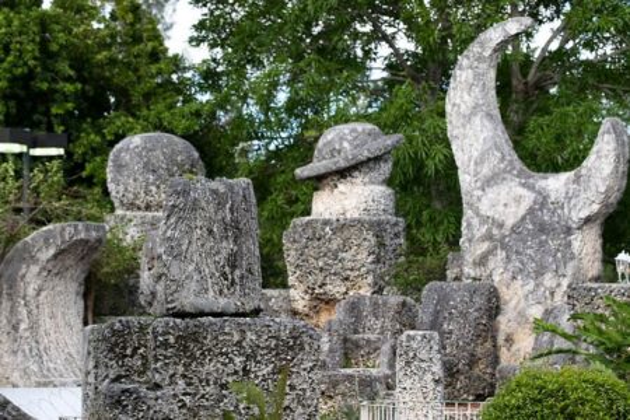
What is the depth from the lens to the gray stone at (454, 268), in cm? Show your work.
Edge pixels: (454, 251), (453, 281)
Real size across the view ≈ 33.9 cm
Size in the image = √((454 − 453)² + (281 − 251)²) = 30 px
Focal length ≈ 1830 px
Depth = focal length × real size / size in the image = 1830 × 33.9 / 30 = 2067.9 cm
